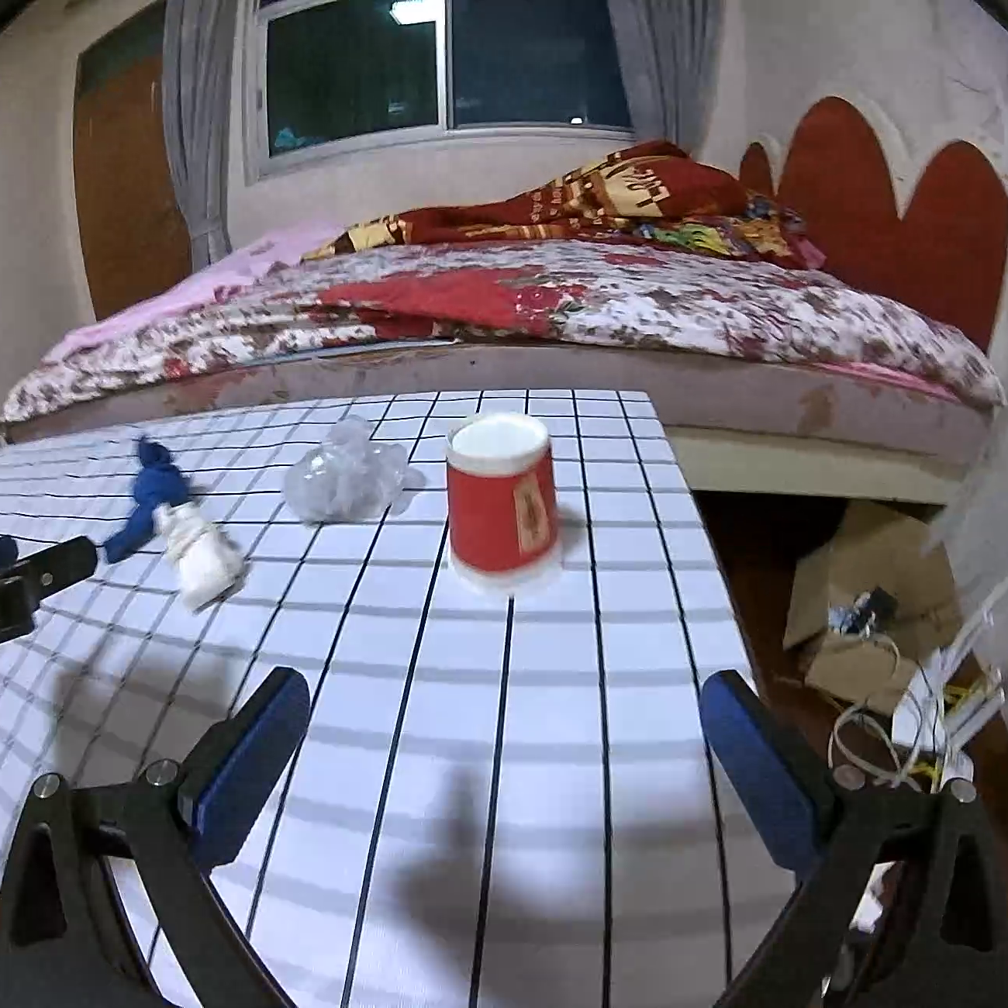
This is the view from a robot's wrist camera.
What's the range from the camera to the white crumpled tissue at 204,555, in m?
approximately 0.261 m
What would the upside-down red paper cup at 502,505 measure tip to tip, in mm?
approximately 94 mm
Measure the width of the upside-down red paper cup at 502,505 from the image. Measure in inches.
approximately 2.3 in
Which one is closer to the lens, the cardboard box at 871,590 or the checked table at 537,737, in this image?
the checked table
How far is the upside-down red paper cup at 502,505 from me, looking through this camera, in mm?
approximately 232 mm
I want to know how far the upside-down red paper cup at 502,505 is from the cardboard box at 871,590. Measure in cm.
approximately 89.7 cm
